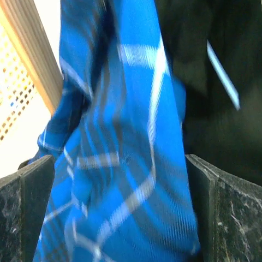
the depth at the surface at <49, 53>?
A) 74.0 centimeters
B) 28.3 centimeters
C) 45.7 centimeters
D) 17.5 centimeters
B
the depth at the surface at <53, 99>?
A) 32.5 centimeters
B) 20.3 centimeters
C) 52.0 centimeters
A
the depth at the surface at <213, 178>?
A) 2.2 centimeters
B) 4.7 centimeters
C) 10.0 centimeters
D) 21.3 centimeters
C
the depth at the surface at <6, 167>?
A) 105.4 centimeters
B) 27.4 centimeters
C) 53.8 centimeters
C
